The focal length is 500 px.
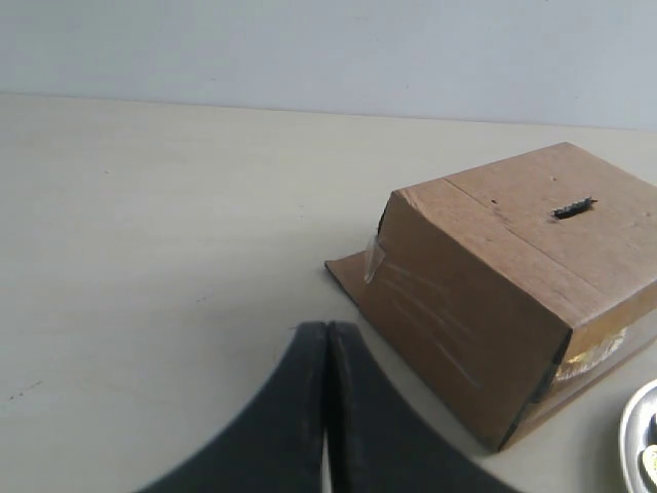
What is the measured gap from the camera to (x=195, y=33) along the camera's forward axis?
590 mm

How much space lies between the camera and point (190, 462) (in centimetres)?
6.4

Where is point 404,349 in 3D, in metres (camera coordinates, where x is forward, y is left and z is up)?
(0.335, -0.052, -0.083)

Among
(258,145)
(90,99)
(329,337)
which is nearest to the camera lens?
(329,337)

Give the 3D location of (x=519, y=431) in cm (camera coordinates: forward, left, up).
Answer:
(28.5, -10.8, -11.6)

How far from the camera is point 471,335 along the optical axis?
281mm

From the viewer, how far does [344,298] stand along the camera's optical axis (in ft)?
1.253

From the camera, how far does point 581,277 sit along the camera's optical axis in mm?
263

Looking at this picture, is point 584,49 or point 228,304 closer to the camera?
point 228,304

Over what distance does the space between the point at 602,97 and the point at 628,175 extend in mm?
410

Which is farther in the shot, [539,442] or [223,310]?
[223,310]

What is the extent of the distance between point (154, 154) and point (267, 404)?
0.489 m

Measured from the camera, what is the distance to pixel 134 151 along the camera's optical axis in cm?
52.7

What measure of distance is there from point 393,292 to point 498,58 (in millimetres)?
458

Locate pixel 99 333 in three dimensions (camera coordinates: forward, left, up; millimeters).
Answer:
(329, 147, -71)

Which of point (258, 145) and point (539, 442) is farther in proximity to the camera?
point (258, 145)

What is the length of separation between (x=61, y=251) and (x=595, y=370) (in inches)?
15.01

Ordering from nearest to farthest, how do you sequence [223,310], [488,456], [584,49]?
[488,456] < [223,310] < [584,49]

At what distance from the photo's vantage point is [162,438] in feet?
0.908

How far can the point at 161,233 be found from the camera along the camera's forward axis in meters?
0.421

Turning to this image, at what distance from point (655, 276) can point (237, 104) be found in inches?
20.16

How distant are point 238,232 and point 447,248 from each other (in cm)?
20.9

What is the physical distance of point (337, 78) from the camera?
650 mm
